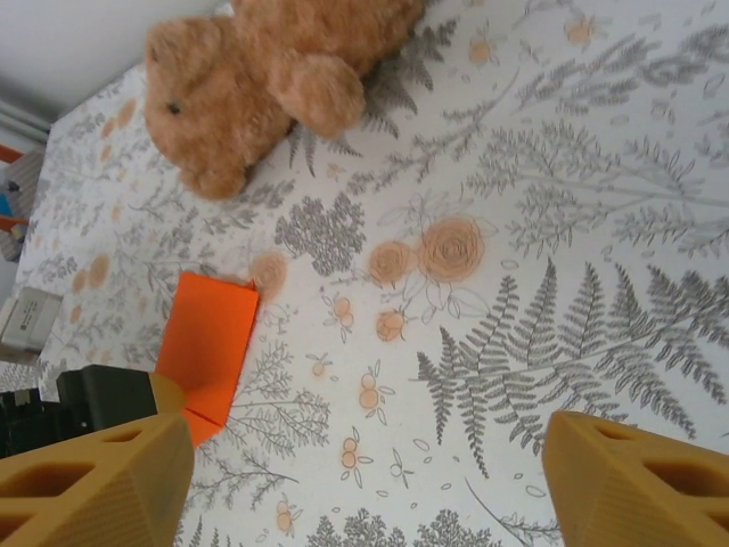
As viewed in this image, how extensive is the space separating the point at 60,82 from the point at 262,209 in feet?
1.80

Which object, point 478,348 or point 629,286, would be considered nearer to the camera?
point 629,286

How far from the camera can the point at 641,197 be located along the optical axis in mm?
210

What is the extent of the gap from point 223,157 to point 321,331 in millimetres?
151

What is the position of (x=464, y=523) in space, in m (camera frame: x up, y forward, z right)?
(-0.122, 0.217, 0.048)

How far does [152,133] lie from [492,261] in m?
0.28

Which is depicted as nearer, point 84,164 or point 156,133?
point 156,133

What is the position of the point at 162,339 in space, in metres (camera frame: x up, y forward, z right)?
(-0.058, 0.390, -0.178)

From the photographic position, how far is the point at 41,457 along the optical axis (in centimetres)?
7.3

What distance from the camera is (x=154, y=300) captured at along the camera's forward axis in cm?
41.3

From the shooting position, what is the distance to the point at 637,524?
65 mm

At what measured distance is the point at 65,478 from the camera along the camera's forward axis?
73 millimetres

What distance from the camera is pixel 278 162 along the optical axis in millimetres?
363

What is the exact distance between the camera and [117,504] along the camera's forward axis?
0.07 meters

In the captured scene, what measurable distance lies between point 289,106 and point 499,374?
195 millimetres

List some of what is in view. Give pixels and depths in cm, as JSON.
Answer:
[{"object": "teddy", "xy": [262, 79], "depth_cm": 30.2}]

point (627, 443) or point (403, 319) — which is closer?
point (627, 443)

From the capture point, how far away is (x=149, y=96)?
0.34 m
